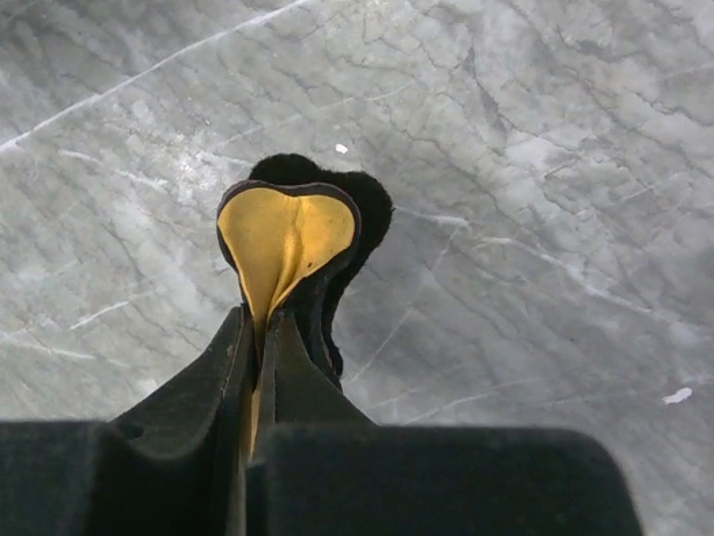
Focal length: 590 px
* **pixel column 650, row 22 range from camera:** 17.2 centimeters
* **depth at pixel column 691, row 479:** 19.9 centimeters
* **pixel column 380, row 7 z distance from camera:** 18.3 centimeters
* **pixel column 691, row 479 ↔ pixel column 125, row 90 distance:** 22.8 centimeters
